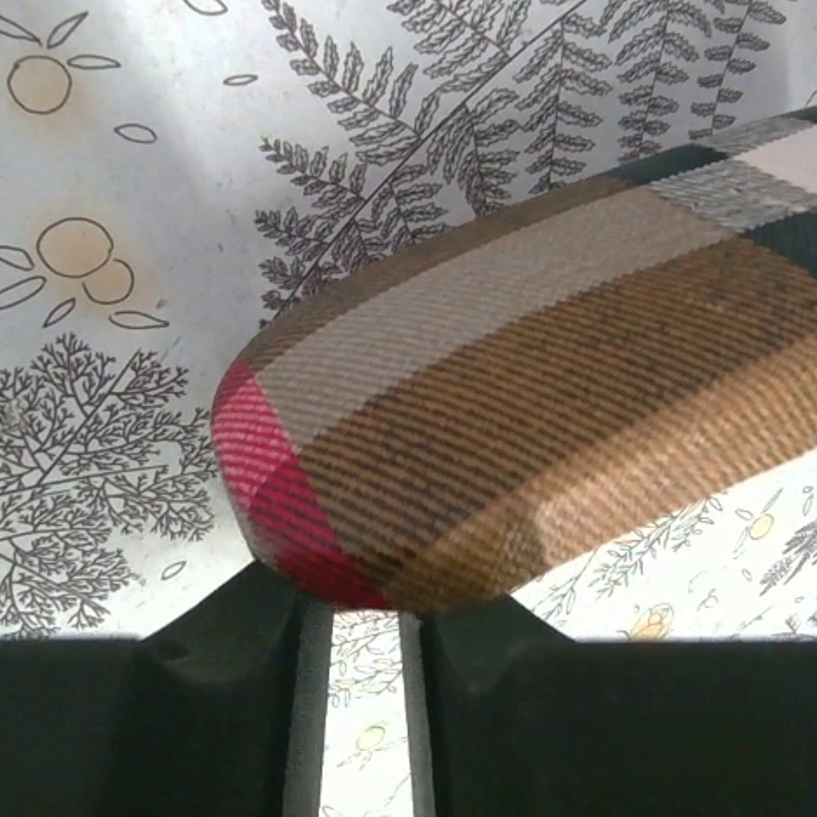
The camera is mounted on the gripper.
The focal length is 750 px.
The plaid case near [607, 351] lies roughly 8.0 centimetres from the fingertips.
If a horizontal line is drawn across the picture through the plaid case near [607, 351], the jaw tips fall below it.
